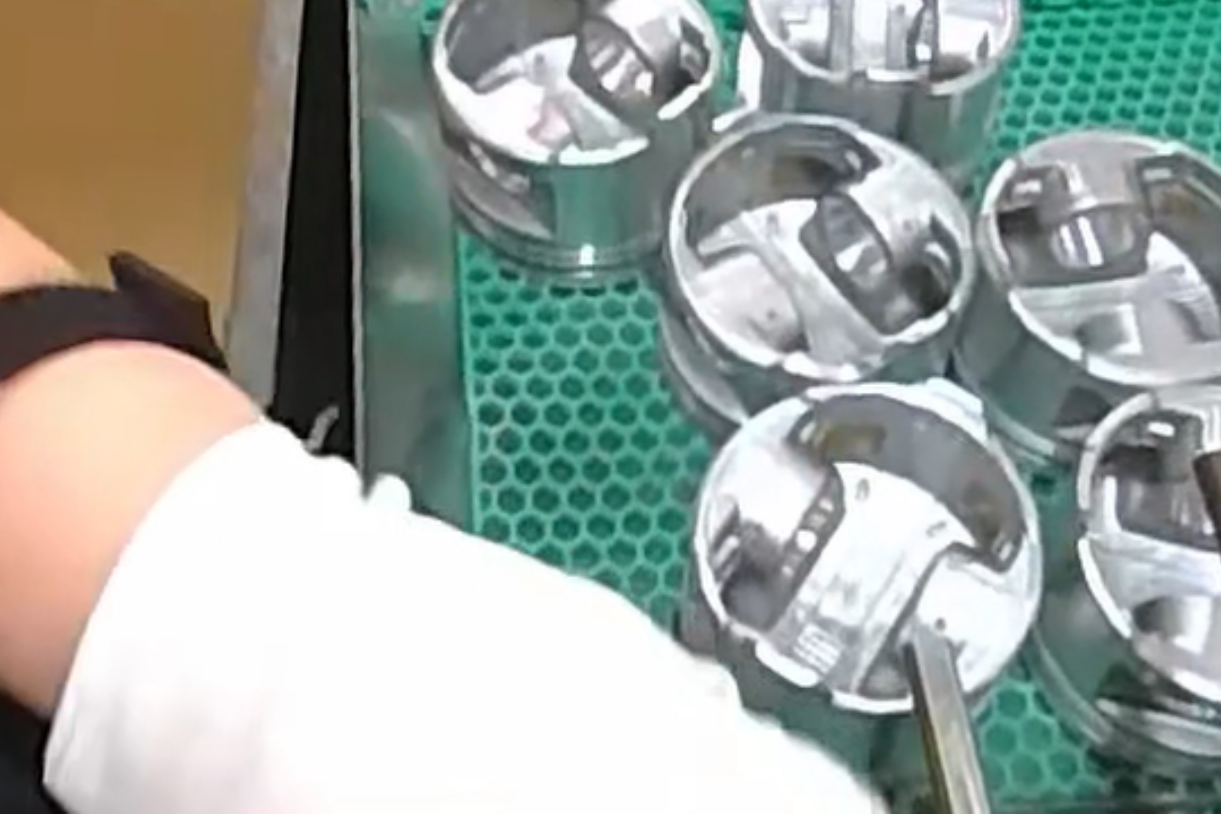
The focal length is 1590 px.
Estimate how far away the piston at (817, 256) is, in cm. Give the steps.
Opposite edges: (733, 113), (733, 430)
Real span: about 10.7 cm
Span in the image = 430 - 113 = 317 px
Depth = focal length * real span / span in the image = 1590 * 10.7 / 317 = 53.7 cm
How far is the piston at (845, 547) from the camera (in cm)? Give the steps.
Opposite edges: (691, 549), (1041, 549)
Real span: about 10.8 cm
Span in the image = 1041 - 691 = 350 px
Depth = focal length * real span / span in the image = 1590 * 10.8 / 350 = 49.1 cm
